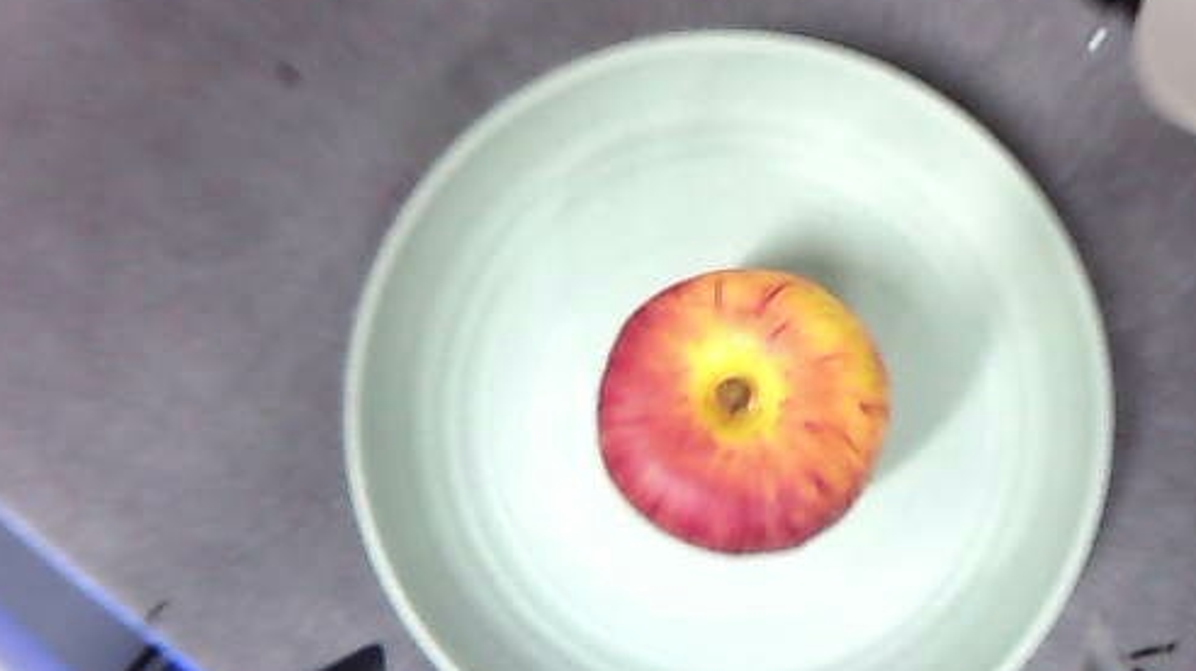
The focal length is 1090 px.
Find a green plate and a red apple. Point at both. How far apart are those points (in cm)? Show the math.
Green plate: pixel (971, 545), depth ≈ 30.5 cm
Red apple: pixel (745, 409), depth ≈ 24.1 cm
Offset across the image ≈ 7.2 cm
Depth offset = 30.5 - 24.1 = 6.4 cm
Straight-line distance = √(offset across the image² + depth offset²) = √(7.2² + 6.4²) = 9.6 cm
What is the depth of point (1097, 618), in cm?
31.5
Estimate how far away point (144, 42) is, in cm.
30.5
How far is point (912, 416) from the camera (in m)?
0.306
